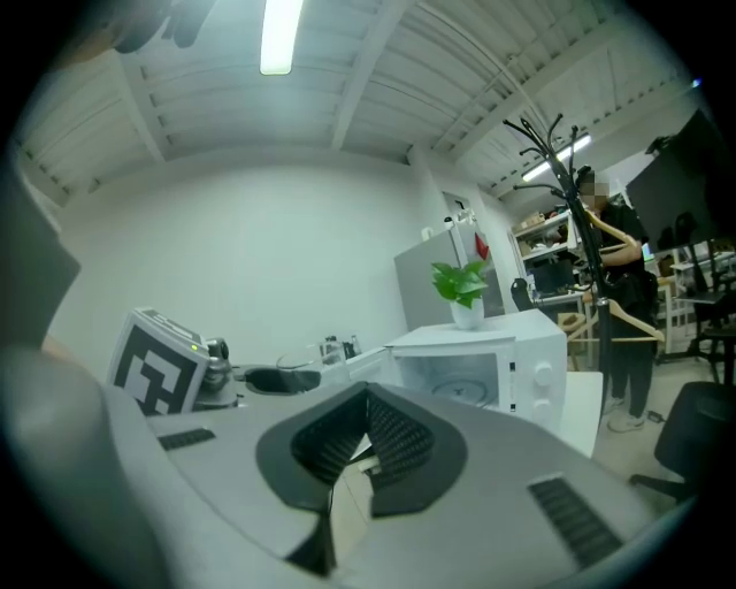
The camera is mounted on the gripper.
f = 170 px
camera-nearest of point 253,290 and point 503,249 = point 253,290
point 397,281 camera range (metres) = 1.3
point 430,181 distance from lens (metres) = 1.5
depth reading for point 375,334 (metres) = 1.2
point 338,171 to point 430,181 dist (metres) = 0.9
